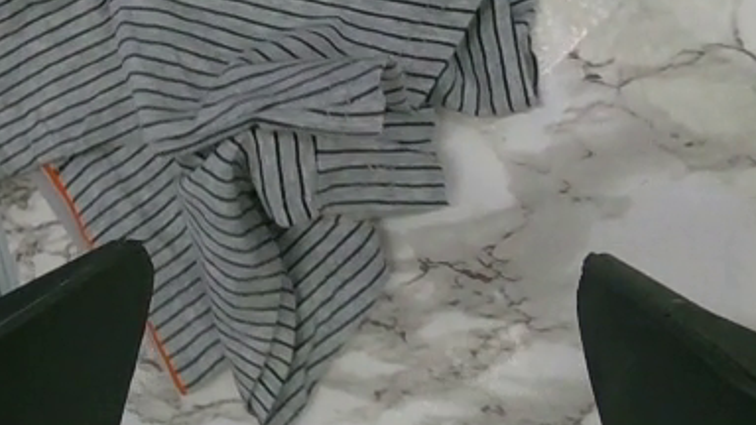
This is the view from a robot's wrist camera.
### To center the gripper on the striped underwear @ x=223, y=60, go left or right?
That's left.

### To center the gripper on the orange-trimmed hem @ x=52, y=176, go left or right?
That's left.

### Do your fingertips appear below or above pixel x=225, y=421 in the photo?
In the photo, the fingertips are above pixel x=225, y=421.

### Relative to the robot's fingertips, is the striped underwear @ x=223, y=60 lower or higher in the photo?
The striped underwear @ x=223, y=60 is higher in the photo.

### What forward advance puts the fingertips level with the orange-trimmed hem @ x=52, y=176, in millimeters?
That'd be 120 mm.

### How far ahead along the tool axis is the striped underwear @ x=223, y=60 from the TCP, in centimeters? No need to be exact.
Approx. 12 cm.

